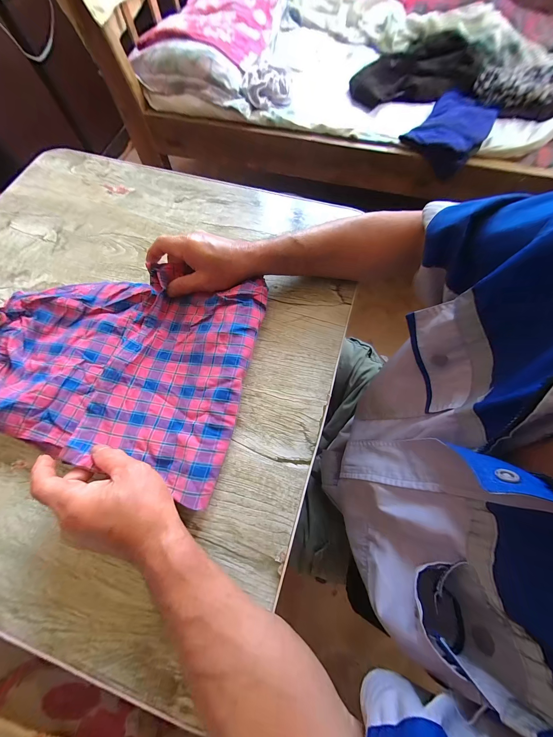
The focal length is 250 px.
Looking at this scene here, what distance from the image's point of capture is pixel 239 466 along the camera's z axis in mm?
288

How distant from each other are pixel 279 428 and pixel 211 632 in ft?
0.59

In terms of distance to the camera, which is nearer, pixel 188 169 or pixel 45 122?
pixel 188 169

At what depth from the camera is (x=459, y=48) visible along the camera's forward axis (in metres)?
0.83

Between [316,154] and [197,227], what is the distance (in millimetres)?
657

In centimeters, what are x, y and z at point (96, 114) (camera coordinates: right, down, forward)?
(-93.3, -131.3, 127.0)

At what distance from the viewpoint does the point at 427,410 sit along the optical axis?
0.28 metres

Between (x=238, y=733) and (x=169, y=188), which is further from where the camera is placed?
(x=169, y=188)

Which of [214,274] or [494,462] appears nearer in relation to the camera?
[494,462]

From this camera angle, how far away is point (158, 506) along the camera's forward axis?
8.92 inches

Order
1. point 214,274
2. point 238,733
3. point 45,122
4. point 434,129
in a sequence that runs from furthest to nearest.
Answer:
1. point 45,122
2. point 434,129
3. point 214,274
4. point 238,733

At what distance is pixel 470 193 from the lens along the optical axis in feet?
2.65

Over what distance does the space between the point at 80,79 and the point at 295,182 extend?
4.031 ft

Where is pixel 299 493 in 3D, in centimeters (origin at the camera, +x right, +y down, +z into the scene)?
(2.6, 14.2, 27.8)

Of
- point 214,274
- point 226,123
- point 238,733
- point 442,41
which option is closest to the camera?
point 238,733

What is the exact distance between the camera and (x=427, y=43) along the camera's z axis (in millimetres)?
894

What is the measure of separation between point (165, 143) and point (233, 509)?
1212 mm

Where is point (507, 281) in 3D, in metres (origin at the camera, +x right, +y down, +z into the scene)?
(0.208, -0.078, 0.220)

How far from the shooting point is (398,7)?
2.944ft

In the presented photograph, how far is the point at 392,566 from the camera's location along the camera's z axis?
0.26m

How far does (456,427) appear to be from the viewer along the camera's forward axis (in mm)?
241

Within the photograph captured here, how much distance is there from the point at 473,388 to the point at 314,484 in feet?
1.00

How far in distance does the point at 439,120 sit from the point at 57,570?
1.29 meters
